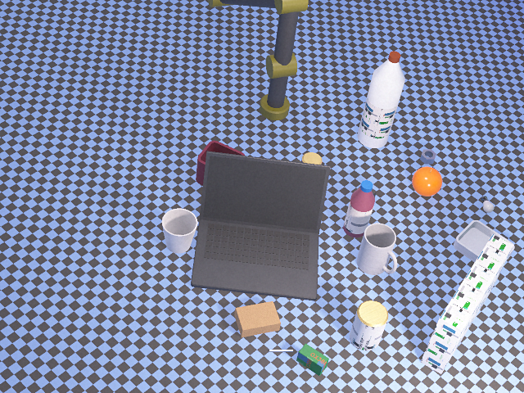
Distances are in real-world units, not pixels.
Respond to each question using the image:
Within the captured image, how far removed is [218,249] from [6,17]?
1.075 metres

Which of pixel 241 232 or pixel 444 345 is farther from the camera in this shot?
pixel 241 232

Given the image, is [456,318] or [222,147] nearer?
[456,318]

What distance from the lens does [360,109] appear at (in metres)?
2.904

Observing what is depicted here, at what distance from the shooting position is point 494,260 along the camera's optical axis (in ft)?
7.666

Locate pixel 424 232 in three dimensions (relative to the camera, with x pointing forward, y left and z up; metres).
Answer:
(2.619, -0.431, -0.097)

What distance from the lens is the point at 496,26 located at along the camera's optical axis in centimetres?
323.1

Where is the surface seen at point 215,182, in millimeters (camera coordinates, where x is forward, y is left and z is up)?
(2502, 117, 36)

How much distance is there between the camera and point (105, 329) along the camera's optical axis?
2.319m

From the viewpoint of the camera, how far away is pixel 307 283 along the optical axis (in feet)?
8.051

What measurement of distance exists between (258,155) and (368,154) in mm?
313

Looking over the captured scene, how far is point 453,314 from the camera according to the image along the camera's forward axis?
87.45 inches

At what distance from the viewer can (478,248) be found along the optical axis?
8.531 ft

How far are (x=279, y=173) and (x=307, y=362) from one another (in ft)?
1.602

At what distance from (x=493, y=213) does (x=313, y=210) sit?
0.523m

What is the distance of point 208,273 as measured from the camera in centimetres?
244.1

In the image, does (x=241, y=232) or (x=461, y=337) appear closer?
(x=461, y=337)
